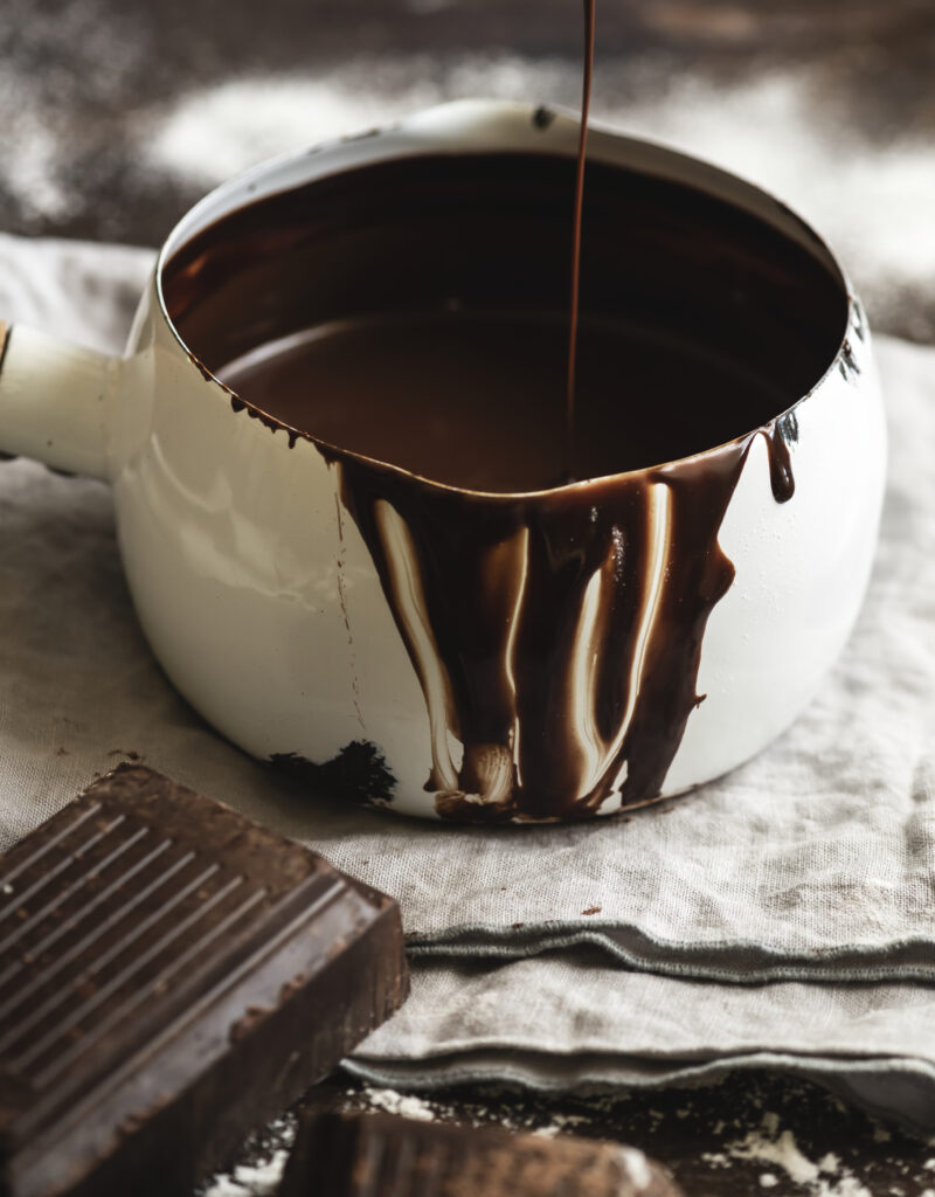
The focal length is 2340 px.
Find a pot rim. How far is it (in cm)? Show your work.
Location: (489, 138)
Endpoints: (192, 209), (843, 267)
Apparent size = sqrt((843 - 192)**2 + (267 - 209)**2) = 654 px
Physical size ~ 12.3 cm
Distance = focal length * physical size / apparent size = 2340 * 12.3 / 654 = 44.0 cm
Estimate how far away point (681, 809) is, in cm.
40.5
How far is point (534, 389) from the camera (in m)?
0.456
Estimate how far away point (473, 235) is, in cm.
46.9
